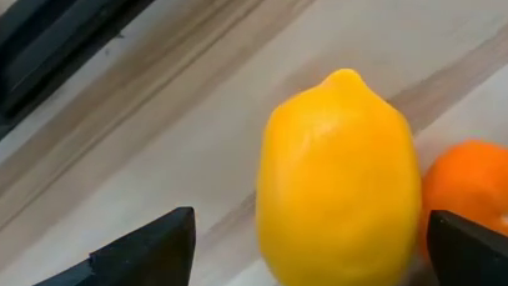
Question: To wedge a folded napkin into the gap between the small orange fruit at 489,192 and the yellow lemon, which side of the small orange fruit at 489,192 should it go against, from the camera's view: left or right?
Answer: left

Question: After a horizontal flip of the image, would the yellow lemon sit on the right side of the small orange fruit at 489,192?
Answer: yes

